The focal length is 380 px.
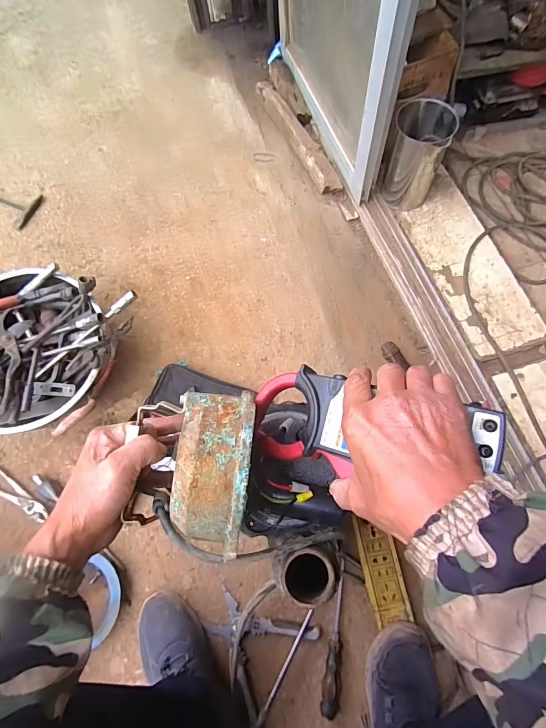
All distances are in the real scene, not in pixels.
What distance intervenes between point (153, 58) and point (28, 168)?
0.53 m

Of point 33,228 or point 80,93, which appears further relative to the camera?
point 80,93

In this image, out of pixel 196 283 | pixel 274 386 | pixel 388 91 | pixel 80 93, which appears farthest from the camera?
pixel 80 93

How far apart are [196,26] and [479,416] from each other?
1.49 m

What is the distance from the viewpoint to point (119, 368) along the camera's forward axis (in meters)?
0.85

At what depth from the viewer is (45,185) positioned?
104.2 centimetres

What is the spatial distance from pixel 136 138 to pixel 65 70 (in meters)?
0.42

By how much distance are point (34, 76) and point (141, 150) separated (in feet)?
1.70

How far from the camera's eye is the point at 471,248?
1.00 metres

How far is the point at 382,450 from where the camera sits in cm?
25.4

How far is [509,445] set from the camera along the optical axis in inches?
31.78

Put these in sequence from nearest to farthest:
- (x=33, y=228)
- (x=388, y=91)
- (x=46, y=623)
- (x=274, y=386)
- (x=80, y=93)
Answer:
(x=46, y=623) → (x=274, y=386) → (x=388, y=91) → (x=33, y=228) → (x=80, y=93)

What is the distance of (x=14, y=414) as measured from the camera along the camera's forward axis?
0.69 meters

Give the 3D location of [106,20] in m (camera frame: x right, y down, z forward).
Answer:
(-0.562, -1.161, 1.281)

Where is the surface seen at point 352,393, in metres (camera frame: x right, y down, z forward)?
(0.063, 0.023, 0.302)

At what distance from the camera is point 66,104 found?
45.32 inches

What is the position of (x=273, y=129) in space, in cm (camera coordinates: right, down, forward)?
(0.2, -69.9, 113.0)

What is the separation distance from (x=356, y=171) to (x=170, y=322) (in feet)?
1.97

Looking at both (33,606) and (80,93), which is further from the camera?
(80,93)

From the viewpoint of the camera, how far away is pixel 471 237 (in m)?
1.01

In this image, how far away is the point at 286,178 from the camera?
102.9 cm

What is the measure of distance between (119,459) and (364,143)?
0.87 metres
